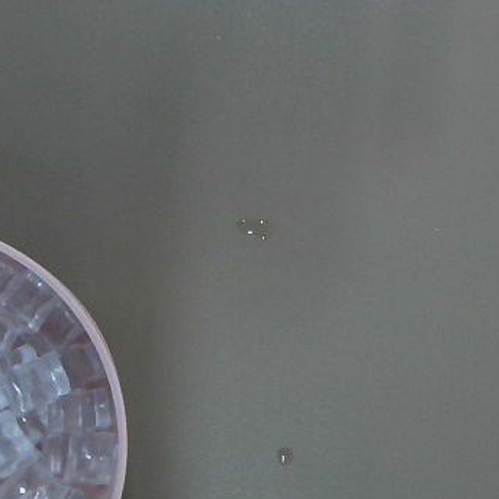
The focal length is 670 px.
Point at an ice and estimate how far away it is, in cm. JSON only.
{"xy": [39, 379], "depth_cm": 32.9}
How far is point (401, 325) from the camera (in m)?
0.401
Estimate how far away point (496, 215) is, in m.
0.409
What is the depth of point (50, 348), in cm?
33.1
